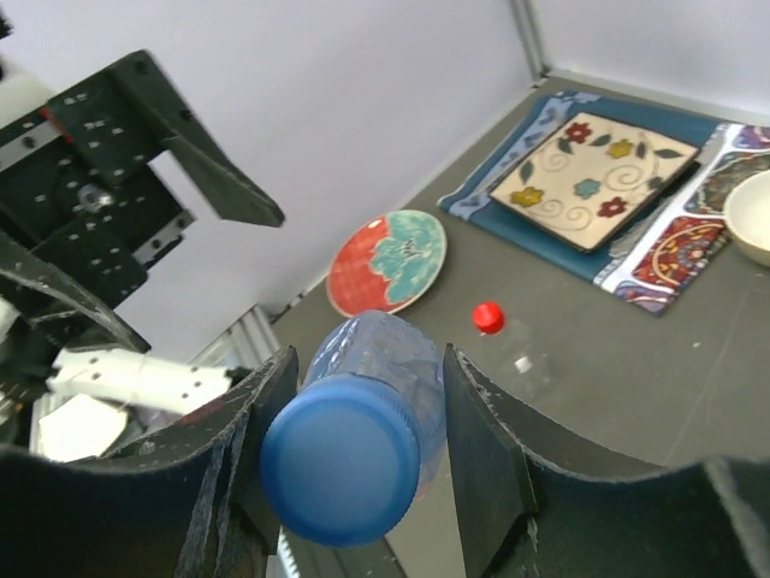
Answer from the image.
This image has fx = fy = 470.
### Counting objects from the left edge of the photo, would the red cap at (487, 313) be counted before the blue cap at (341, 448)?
no

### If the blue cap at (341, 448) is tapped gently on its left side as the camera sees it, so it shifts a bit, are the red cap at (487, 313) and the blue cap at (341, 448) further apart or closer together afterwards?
closer together

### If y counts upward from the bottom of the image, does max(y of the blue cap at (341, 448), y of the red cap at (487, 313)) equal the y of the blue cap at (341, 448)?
no

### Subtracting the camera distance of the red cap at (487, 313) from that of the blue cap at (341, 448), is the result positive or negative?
negative

